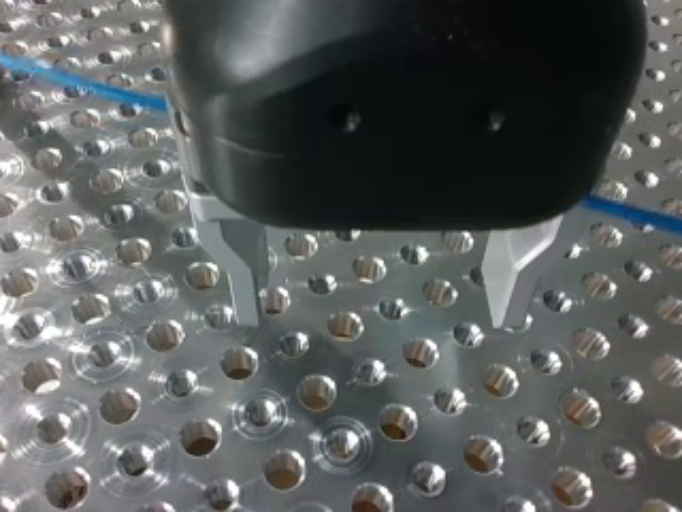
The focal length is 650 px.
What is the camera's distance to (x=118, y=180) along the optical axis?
0.189 meters

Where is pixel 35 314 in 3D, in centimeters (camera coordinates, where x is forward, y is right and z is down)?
(15.9, -7.5, 1.4)

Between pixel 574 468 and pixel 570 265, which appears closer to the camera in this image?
pixel 574 468

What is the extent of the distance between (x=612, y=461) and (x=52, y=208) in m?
0.158

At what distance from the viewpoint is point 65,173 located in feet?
0.618

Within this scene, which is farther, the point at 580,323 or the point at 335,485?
the point at 580,323

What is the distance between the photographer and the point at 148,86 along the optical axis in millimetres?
215

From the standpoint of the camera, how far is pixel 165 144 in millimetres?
199

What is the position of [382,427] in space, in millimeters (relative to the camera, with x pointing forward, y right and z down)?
(151, 10, 40)

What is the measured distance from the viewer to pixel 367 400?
0.152 metres

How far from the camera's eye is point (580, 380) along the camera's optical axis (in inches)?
6.34

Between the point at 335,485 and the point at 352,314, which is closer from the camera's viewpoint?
the point at 335,485

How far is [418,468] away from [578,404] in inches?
1.74

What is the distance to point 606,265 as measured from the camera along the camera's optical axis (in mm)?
185

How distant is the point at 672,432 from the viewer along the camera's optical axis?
155 millimetres

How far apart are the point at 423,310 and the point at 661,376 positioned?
62mm

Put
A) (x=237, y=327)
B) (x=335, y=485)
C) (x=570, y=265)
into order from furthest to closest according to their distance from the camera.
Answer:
(x=570, y=265) > (x=237, y=327) > (x=335, y=485)

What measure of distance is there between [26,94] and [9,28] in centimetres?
3.8

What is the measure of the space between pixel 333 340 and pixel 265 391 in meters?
0.022

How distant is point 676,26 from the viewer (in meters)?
0.269

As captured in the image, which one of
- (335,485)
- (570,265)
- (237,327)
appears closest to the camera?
(335,485)

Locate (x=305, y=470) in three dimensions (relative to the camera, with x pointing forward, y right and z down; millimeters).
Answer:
(141, -8, 47)

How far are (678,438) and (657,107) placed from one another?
0.430 ft
